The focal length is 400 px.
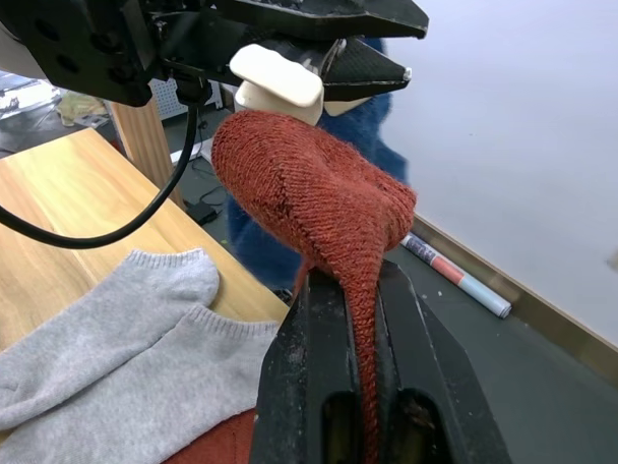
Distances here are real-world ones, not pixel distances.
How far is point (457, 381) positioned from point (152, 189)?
1.401ft

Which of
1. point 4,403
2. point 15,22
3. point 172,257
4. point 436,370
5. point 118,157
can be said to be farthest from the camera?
point 118,157

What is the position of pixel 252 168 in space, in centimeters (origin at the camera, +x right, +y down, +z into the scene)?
(-1.2, -1.3, 8.4)

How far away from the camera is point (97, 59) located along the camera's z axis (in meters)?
0.122

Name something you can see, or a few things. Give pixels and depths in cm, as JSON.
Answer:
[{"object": "red sock", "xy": [314, 192], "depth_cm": 7.9}]

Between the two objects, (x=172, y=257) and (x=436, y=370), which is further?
(x=172, y=257)

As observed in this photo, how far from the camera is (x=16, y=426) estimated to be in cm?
25.1

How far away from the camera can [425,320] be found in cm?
6.7

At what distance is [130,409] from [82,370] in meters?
0.043

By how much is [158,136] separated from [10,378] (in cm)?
29.3

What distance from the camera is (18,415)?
0.247 metres

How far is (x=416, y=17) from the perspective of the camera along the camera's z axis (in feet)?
0.375

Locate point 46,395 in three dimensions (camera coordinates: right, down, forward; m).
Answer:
(-0.169, 0.105, 0.256)

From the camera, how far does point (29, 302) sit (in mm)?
328

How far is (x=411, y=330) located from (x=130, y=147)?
472 millimetres

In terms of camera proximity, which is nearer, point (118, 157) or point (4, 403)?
point (4, 403)

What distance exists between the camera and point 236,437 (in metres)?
0.258

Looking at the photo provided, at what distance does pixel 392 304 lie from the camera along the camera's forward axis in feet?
0.227
